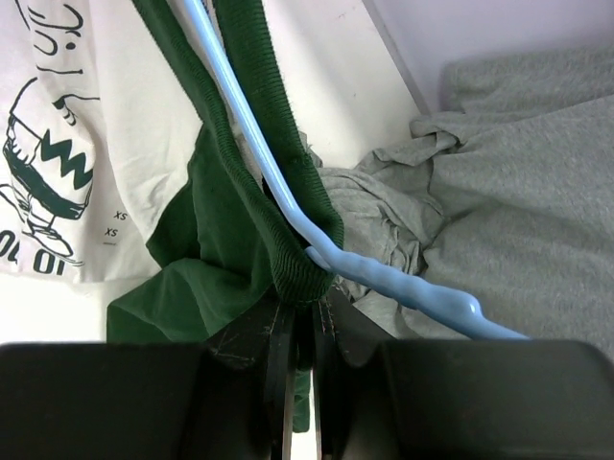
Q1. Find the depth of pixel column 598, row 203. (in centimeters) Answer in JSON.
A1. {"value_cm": 32.3}

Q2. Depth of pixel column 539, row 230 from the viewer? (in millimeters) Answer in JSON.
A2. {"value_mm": 371}

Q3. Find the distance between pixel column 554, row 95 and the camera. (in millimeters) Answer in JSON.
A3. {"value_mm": 379}

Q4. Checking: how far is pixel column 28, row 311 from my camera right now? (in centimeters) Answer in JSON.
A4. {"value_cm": 31.9}

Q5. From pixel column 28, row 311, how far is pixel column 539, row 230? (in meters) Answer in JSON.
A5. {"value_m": 0.477}

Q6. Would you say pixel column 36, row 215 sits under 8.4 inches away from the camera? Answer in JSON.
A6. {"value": false}

